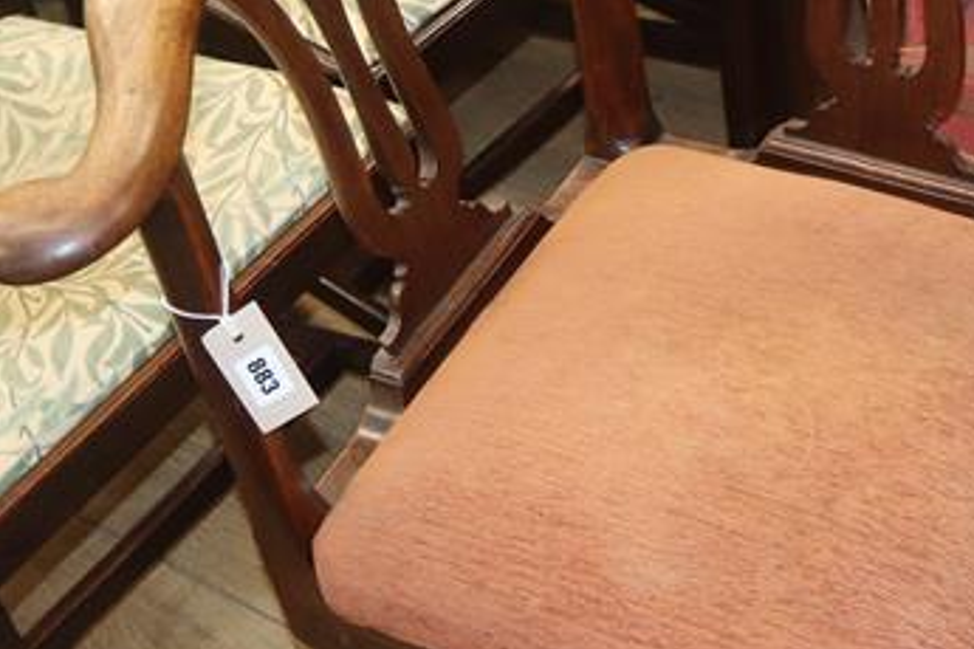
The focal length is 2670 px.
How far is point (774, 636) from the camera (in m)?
1.423
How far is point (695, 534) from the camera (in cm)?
146.0
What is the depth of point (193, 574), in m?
2.139
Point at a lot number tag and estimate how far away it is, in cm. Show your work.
Location: (258, 368)
Edge pixels: (224, 317), (292, 419)
Apparent size = √((292 − 224)² + (419 − 317)²) = 123 px
Real size ≈ 6.7 cm
Depth = focal length × real size ÷ apparent size = 2670 × 6.7 ÷ 123 = 145.4 cm
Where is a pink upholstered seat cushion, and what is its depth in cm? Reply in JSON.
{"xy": [766, 478], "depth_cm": 147.4}
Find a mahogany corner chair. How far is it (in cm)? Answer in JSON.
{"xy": [684, 314], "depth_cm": 156.6}
